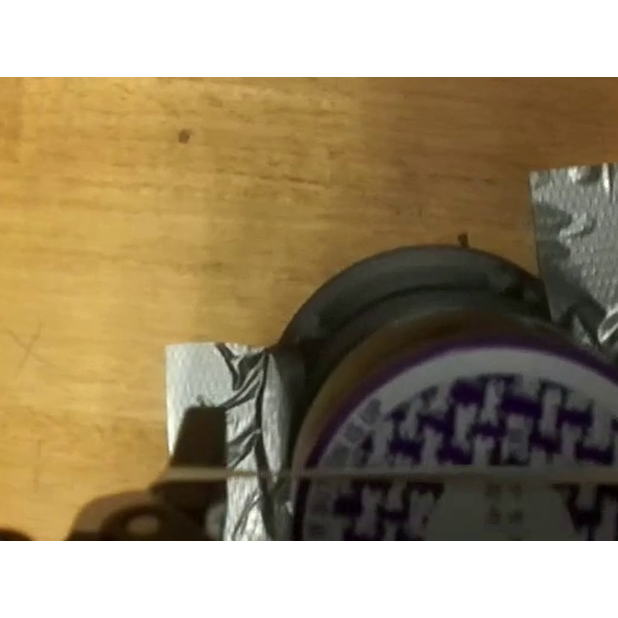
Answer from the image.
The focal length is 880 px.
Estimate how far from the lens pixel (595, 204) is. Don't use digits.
Twenty-seven centimetres.

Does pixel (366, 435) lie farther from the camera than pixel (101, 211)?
No.

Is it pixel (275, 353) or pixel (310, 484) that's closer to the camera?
Pixel (310, 484).

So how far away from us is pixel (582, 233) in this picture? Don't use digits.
Twenty-seven centimetres.

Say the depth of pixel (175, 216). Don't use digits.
Twenty-eight centimetres.

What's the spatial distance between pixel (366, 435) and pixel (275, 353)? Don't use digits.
Fourteen centimetres.

